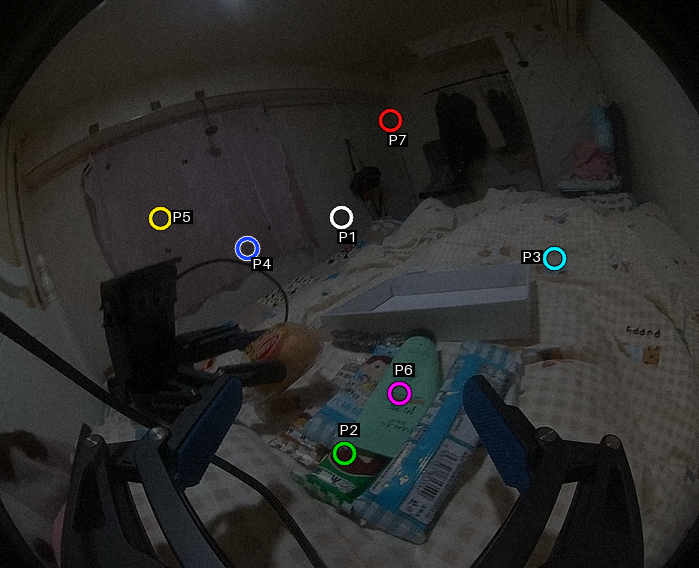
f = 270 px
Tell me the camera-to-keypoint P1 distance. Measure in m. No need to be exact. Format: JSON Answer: {"answer_m": 2.2}
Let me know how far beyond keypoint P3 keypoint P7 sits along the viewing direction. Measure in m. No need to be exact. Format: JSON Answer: {"answer_m": 2.1}
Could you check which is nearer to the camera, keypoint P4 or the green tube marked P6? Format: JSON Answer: {"answer": "green tube marked P6"}
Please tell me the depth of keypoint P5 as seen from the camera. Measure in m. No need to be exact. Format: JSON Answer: {"answer_m": 1.2}
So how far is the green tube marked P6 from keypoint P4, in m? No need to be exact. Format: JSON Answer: {"answer_m": 1.7}
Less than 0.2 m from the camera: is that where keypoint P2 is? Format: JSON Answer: {"answer": true}
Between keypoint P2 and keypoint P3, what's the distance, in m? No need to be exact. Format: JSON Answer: {"answer_m": 0.5}
